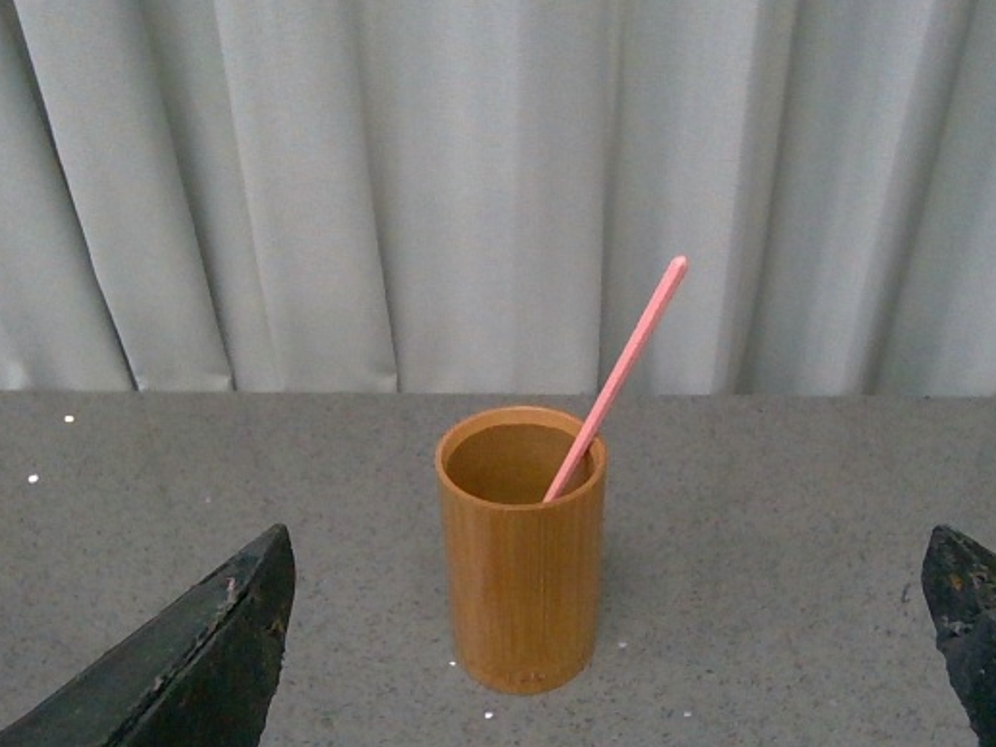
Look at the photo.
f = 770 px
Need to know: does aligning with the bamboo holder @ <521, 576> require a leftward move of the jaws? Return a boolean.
True
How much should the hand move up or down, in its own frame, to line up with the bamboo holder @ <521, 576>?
Down by 19.0 centimeters
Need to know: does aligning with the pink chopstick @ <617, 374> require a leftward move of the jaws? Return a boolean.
False
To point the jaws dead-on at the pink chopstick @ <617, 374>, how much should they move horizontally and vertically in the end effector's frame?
Right by 3.3 centimeters / down by 11.6 centimeters
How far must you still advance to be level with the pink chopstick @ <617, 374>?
24.6 centimeters
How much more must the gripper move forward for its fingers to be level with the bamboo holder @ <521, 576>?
18.5 centimeters
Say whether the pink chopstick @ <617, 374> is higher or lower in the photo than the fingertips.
Higher
